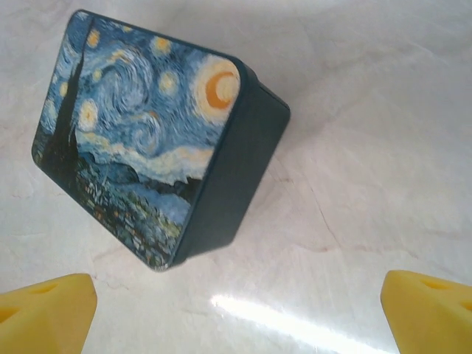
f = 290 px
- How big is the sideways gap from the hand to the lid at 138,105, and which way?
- Left by 6.1 cm.
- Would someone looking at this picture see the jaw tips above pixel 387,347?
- Yes.
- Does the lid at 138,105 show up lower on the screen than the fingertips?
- No.
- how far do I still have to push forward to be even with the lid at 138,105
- 11.4 cm.
